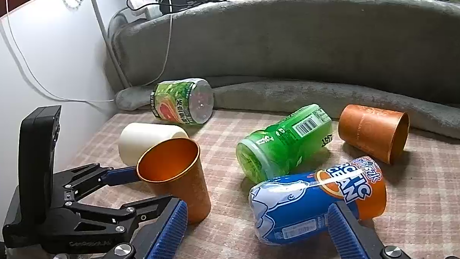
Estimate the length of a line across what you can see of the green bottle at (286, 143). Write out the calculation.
True size ≈ 5.7 cm
Endpoints: (276, 123), (297, 165)
Apparent size = √((297 − 276)² + (165 − 123)²) = 47 px
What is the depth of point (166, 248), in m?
0.088
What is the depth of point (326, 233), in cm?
22.6
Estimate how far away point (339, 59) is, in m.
0.351
